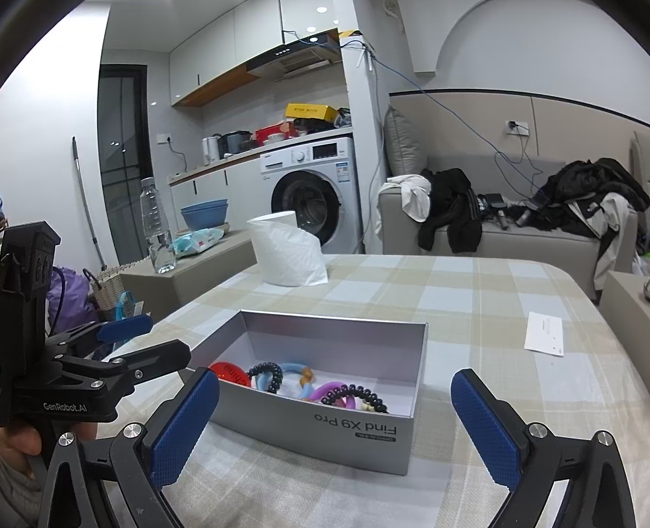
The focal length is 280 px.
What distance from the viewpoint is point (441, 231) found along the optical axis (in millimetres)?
1149

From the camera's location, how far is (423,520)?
4.00 inches

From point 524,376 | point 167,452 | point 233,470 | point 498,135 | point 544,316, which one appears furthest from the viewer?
point 498,135

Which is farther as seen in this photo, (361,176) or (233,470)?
(361,176)

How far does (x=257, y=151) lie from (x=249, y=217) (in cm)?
46.7

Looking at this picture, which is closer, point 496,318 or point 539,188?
point 496,318

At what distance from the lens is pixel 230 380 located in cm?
21.6

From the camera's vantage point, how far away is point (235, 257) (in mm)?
673

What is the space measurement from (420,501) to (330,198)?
1.45 meters

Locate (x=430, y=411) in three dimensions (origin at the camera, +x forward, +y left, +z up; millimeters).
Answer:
(188, -84, -116)

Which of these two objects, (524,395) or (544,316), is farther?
(544,316)

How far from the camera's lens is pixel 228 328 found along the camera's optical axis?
0.829 ft

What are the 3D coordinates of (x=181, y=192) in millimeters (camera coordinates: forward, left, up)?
(2186, 1273, 655)

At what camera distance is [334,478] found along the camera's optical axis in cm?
14.5

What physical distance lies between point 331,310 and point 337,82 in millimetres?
2055

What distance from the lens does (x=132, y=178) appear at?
1897 mm

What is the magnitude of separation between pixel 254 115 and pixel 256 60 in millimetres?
606

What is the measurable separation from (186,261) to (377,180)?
3.639ft

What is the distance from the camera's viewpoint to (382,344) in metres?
0.22

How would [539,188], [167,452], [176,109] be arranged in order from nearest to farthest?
[167,452]
[539,188]
[176,109]

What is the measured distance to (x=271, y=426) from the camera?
16.3cm

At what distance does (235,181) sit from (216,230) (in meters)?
1.27

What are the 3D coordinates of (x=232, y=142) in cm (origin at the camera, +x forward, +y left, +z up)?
(186.4, 69.0, 92.0)
